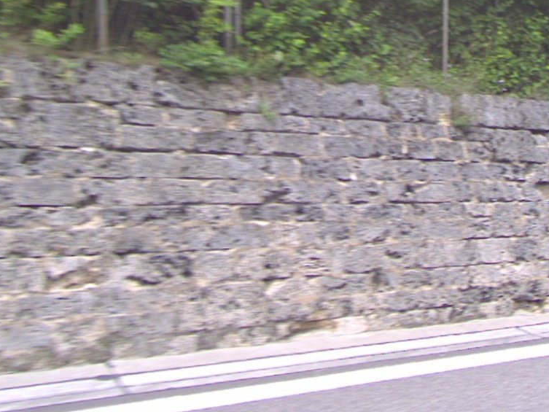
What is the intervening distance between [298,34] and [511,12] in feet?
10.1

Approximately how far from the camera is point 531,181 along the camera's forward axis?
8014 mm

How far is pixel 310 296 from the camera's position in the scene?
253 inches

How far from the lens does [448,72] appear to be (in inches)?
307

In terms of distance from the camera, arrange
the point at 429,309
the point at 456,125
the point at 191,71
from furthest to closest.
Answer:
the point at 456,125
the point at 429,309
the point at 191,71

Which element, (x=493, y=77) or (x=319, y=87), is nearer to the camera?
(x=319, y=87)

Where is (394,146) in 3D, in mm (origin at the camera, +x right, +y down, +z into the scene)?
(1218, -578, 7142)

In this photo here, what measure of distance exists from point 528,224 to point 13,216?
5.28m

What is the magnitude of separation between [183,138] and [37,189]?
4.08ft

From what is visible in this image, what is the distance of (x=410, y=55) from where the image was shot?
790cm

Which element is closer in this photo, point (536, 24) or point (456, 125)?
point (456, 125)

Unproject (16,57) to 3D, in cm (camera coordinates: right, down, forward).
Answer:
(-198, -110, 564)

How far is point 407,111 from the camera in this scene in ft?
24.2

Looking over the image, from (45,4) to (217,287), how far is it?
271cm

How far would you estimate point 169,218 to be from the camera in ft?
19.5

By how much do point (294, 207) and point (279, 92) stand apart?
1.06 m

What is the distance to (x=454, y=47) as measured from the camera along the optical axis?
325 inches

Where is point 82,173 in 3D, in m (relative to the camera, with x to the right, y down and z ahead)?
(-1.49, -0.25, 5.73)

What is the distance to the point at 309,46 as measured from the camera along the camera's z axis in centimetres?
742

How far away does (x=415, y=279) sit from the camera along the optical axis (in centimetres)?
694

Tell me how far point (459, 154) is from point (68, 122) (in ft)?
13.2

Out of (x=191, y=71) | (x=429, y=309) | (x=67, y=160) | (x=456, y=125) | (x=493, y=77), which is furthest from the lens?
(x=493, y=77)

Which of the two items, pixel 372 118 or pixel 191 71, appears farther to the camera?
pixel 372 118
